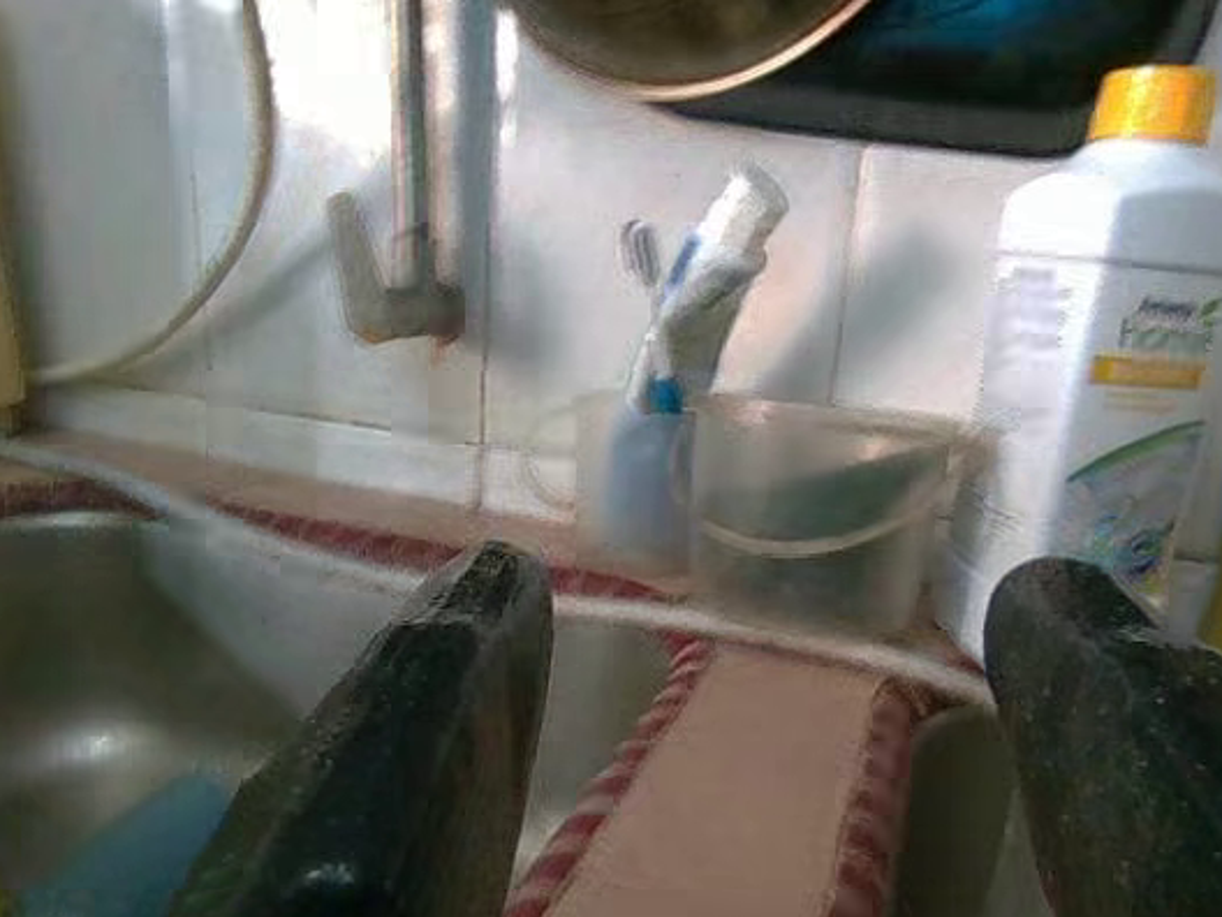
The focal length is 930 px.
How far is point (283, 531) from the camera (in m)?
0.481
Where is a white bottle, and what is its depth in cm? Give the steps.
Location: (1132, 248)
Edges: (986, 344), (1211, 386)
Size in the image = sqrt((1211 - 986)^2 + (386 - 344)^2) = 229 px
Physical size ≈ 8.3 cm
Depth = focal length * physical size / size in the image = 930 * 8.3 / 229 = 33.7 cm
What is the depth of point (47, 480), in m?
0.511
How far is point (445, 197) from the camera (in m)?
0.486
